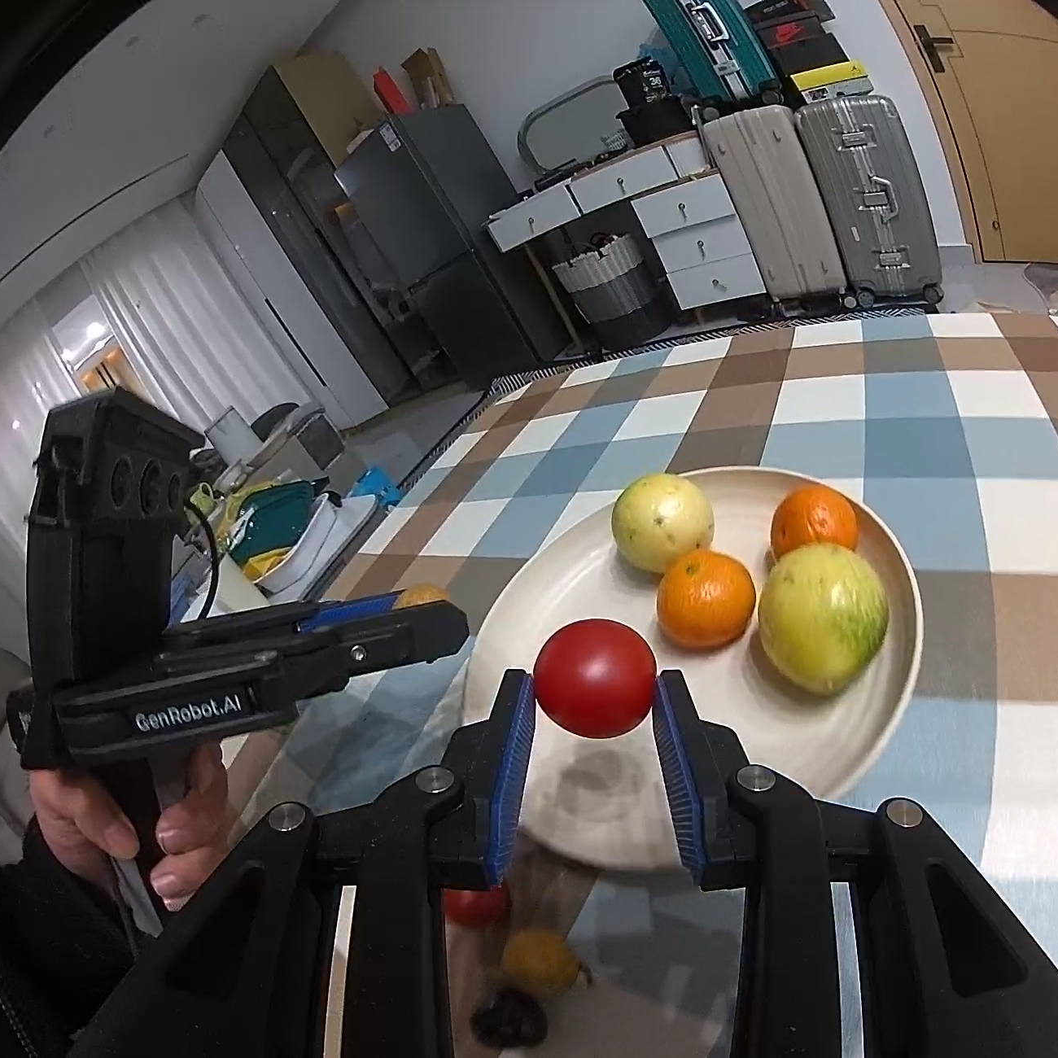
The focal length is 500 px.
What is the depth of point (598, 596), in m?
0.294
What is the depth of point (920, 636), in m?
0.158
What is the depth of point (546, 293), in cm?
234.8
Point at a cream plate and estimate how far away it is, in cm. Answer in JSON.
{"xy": [837, 758], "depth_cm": 16.2}
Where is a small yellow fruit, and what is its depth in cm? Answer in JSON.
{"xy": [542, 961], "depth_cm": 13.7}
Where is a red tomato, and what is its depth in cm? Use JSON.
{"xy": [595, 678], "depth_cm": 12.5}
